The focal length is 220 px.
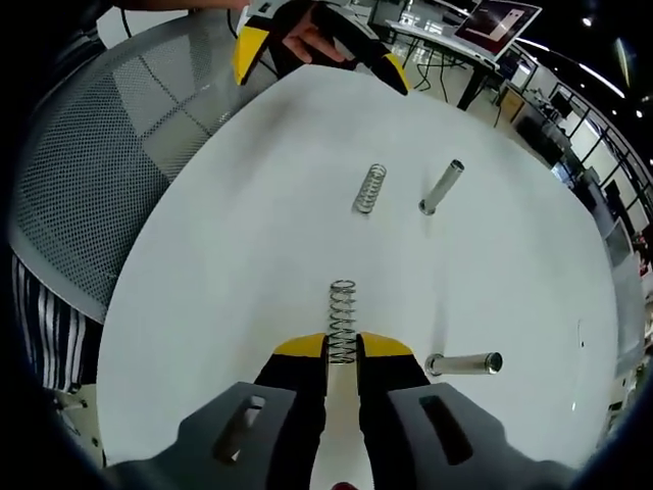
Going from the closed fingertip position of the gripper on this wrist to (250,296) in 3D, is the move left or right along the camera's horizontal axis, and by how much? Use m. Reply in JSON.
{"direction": "left", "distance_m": 0.057}

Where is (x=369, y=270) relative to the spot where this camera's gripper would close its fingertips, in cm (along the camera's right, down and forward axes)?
(2.1, -4.3, 2.2)

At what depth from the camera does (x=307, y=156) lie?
195 mm

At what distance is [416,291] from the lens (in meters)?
0.144

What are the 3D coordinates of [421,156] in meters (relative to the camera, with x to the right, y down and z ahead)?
(0.103, -0.100, 0.224)

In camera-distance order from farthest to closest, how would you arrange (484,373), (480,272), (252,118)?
1. (252,118)
2. (480,272)
3. (484,373)

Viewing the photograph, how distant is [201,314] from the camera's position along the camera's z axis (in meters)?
0.115

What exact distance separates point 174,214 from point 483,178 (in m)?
0.352

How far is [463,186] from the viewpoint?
0.213m

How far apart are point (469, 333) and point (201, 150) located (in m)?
0.304

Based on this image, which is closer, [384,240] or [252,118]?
[384,240]

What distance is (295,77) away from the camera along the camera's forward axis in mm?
308

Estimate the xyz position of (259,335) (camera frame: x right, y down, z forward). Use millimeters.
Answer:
(-44, 56, 116)

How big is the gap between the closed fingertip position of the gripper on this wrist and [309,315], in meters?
0.025

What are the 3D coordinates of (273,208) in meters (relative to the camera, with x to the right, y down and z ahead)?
(-0.046, -0.026, 0.161)

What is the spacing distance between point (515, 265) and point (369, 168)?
7.36 inches

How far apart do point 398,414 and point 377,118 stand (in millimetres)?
302

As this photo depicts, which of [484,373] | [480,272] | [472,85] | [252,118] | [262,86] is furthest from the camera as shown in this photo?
[472,85]

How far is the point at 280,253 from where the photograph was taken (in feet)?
0.473

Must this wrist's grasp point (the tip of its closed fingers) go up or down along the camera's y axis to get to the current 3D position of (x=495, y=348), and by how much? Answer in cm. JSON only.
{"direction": "down", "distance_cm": 2.6}

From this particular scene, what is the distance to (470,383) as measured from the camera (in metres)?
0.112

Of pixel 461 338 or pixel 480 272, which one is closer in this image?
pixel 461 338

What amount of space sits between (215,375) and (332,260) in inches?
4.29

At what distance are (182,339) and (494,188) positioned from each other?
1.196 feet

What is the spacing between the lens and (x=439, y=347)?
125mm

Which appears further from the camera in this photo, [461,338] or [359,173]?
[359,173]

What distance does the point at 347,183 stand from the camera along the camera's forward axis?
0.184m
